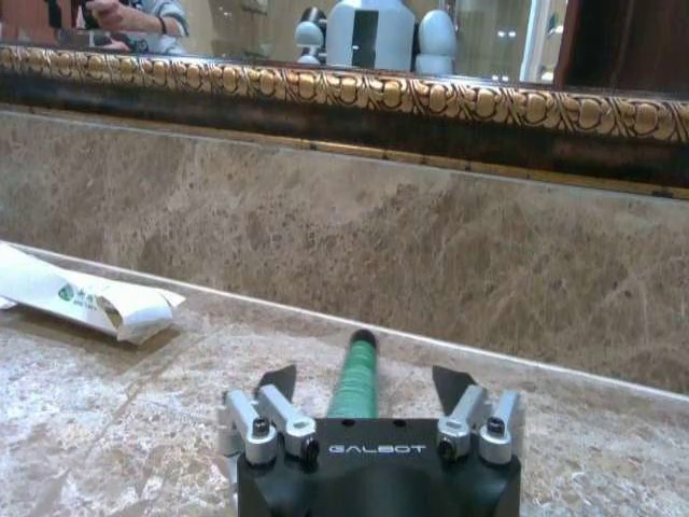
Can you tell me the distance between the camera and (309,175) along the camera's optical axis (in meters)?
0.343

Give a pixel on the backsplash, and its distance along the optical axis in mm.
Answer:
[377,236], 336 mm

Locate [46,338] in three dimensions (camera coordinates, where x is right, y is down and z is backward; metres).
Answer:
(-0.228, 0.040, -0.265)

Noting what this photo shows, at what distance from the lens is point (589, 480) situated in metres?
0.203

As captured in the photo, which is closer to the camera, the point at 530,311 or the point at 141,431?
the point at 141,431

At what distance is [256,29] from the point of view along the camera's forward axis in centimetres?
257.5

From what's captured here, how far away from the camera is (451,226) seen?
32.0 centimetres

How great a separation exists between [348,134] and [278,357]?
0.164 metres

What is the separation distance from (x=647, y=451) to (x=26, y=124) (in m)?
0.637

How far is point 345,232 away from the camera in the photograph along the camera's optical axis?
0.342m

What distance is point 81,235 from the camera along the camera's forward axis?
41.3 centimetres

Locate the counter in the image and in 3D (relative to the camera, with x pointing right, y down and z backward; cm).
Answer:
(128,431), at (-12.1, 6.8, -19.4)

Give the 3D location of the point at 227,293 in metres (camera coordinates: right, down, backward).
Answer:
(-0.130, 0.021, -0.379)

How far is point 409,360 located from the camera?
30.1cm

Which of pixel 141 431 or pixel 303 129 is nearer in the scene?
pixel 141 431

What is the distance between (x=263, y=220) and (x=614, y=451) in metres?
0.316

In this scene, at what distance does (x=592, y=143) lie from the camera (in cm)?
28.1

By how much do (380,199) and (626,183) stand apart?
20.2 cm

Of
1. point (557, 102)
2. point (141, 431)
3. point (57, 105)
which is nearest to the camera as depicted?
point (141, 431)
